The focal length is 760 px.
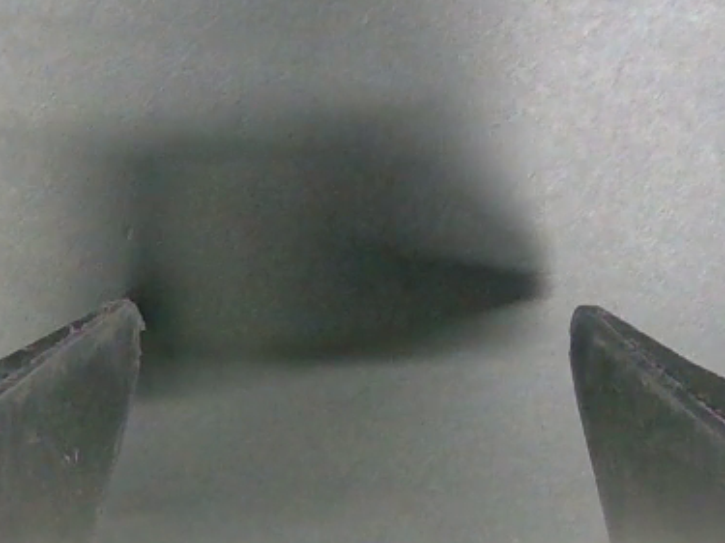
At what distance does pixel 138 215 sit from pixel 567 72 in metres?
0.09

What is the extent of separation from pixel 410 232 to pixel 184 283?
0.153ft

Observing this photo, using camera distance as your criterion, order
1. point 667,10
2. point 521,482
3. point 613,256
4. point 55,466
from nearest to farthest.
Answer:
point 55,466 < point 667,10 < point 613,256 < point 521,482

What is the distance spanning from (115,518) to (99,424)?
0.06m

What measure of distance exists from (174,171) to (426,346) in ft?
0.21

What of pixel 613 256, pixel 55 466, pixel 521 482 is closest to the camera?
pixel 55 466

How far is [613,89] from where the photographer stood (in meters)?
0.14

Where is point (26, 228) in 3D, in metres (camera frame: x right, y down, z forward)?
(-0.064, -0.008, 0.146)

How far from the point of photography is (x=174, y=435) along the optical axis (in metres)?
0.17

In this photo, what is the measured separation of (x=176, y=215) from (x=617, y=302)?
0.10 m

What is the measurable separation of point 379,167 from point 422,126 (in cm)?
1.1

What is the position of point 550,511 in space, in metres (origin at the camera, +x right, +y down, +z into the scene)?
(0.046, 0.059, 0.188)

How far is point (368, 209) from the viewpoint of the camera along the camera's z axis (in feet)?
0.49

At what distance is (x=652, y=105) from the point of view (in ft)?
0.48

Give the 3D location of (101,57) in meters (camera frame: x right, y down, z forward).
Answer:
(-0.046, -0.038, 0.133)

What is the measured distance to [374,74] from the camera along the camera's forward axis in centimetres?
13.9

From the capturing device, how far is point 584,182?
0.15 metres

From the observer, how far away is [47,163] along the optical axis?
5.55 inches

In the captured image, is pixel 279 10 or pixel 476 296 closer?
pixel 279 10

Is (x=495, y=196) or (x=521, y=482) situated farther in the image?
(x=521, y=482)

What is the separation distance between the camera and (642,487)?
109 millimetres

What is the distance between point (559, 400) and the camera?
17.4 centimetres

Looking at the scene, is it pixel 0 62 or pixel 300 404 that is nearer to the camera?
pixel 0 62
